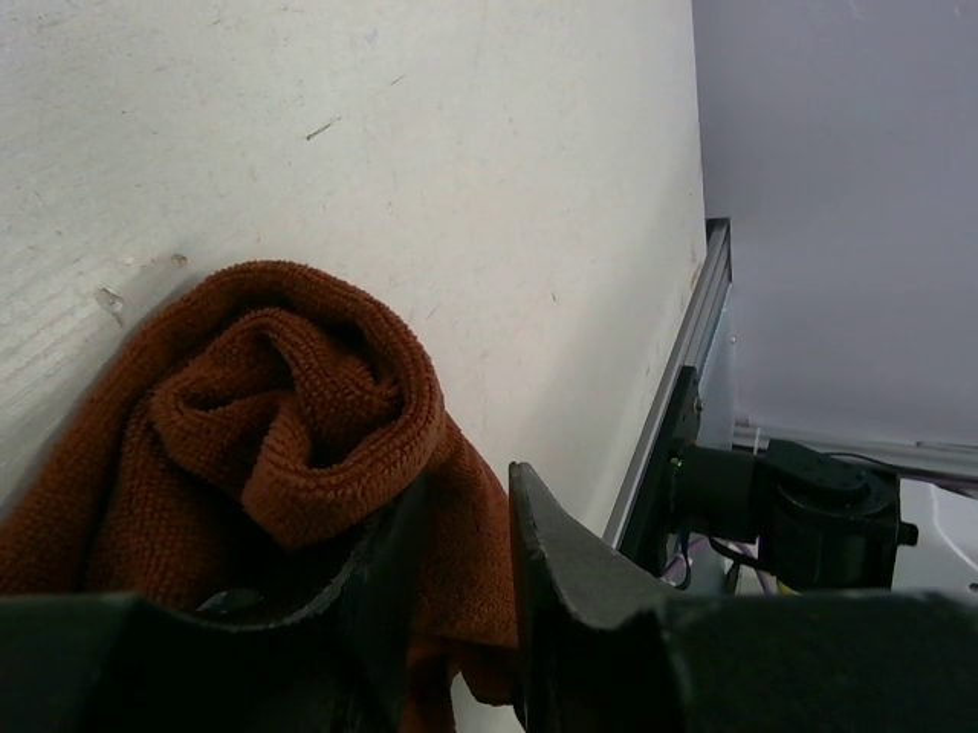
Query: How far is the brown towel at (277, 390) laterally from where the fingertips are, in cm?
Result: 3 centimeters to the left
